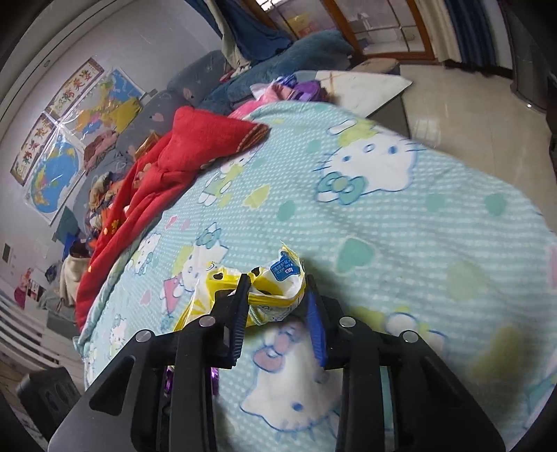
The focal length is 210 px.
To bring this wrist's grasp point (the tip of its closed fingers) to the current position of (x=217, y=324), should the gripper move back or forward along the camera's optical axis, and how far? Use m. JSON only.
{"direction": "back", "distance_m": 0.051}

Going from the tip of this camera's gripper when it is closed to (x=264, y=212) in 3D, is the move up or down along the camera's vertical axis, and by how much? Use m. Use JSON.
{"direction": "up", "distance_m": 0.052}

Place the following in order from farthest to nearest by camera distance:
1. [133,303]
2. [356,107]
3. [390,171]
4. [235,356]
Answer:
[356,107] → [133,303] → [390,171] → [235,356]

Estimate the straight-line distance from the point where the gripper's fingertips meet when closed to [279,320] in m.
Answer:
0.026

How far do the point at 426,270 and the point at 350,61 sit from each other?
2.240 meters

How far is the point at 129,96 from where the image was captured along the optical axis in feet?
5.987

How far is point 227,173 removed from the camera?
0.987 ft

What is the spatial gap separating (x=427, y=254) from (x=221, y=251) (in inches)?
7.22

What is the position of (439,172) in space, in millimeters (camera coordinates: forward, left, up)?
(122, -122, 42)

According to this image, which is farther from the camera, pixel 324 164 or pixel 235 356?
pixel 324 164

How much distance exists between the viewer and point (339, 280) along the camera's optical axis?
13.2 centimetres

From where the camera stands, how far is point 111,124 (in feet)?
5.802

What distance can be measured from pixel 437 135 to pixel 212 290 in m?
1.135

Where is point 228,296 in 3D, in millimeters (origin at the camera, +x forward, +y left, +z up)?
(99, 24, -34)

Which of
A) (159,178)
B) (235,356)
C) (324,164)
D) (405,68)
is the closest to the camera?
(235,356)

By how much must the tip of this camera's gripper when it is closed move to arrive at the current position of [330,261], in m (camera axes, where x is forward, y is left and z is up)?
(0.014, -0.035, 0.014)

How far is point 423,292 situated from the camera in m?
0.096

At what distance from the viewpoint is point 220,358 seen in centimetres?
6.5

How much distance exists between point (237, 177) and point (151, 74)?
301.8 cm

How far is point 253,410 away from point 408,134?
2.719 ft

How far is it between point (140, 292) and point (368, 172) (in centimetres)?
34.4

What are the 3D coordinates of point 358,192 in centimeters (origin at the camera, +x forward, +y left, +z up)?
(15.9, -6.4, 2.9)

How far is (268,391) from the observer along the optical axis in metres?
0.112

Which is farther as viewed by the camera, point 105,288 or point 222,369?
point 105,288

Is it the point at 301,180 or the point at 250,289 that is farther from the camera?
the point at 301,180

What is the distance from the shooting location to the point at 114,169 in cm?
171.7

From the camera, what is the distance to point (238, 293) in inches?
3.97
